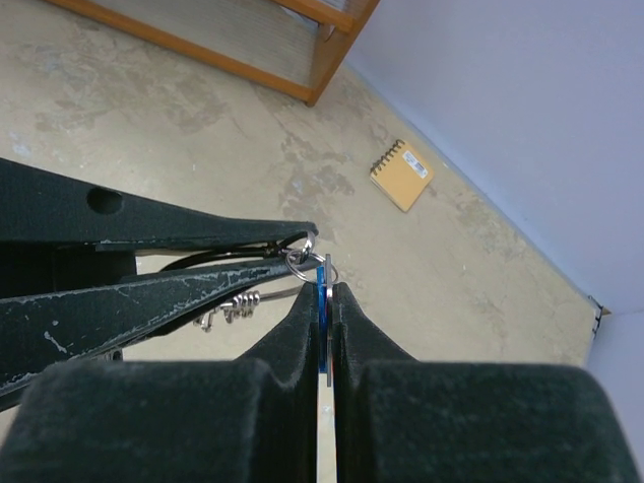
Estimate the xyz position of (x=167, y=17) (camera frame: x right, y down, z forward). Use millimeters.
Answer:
(-217, -313, 561)

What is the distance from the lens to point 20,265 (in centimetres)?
10.6

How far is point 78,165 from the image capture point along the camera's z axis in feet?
1.492

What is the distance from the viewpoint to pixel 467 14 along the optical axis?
550 mm

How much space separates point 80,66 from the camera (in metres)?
0.492

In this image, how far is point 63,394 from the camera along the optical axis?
0.108 ft

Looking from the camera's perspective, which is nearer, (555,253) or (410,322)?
(410,322)

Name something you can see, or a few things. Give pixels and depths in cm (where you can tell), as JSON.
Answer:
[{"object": "small split ring", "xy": [296, 261]}, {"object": "tan notebook", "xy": [400, 175], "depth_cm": 63.1}, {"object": "blue tag", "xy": [321, 278], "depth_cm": 13.2}]

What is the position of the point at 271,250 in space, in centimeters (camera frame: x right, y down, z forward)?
(-1.9, 0.3, 15.1)

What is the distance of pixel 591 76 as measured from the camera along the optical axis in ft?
1.690

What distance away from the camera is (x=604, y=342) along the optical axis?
0.724m

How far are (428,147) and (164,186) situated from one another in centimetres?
43.9

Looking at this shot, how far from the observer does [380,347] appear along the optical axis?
85mm

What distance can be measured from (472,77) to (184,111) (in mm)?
426

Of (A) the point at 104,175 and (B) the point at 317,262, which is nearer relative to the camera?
(B) the point at 317,262

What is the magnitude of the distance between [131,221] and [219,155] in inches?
16.99

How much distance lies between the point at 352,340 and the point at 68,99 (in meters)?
0.526

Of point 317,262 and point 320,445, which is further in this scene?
point 320,445
